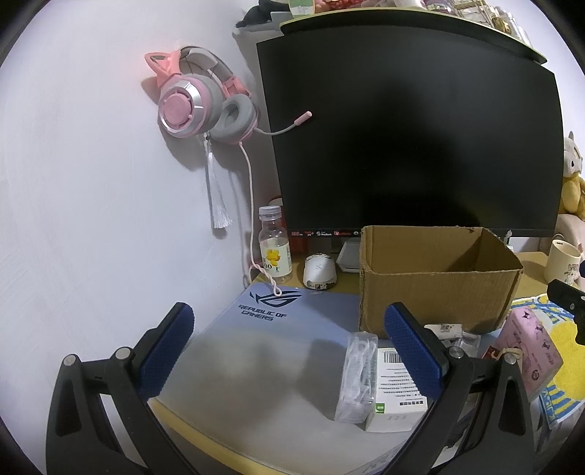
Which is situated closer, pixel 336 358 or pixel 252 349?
pixel 336 358

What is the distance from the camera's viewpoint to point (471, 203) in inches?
11.15

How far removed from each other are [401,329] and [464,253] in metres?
0.342

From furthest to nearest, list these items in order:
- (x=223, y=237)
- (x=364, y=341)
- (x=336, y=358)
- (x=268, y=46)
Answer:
(x=223, y=237) → (x=268, y=46) → (x=336, y=358) → (x=364, y=341)

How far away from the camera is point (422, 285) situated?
0.208m

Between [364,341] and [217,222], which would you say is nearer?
[364,341]

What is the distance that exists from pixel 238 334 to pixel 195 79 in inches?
14.32

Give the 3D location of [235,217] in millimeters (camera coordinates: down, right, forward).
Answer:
(-46, -113, 465)

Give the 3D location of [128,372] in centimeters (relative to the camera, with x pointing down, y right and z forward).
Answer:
(4.3, -5.2, 4.9)

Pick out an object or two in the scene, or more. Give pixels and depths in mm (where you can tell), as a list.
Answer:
- small white tube (444,329): 177 mm
- pink Kuromi pouch (527,351)
- pink headset (197,106): 236 mm
- drink bottle (274,252): 410 mm
- clear plastic case (357,376)
- white medicine box (397,398): 134 mm

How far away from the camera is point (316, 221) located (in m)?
0.387

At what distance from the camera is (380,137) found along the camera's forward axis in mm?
293

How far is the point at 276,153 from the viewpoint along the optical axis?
1.151ft

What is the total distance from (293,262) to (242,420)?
0.372 m

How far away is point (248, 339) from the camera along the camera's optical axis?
0.962 ft

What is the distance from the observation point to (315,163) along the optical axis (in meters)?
0.342

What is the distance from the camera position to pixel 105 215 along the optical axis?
7.96 inches

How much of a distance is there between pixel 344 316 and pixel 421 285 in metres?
0.139
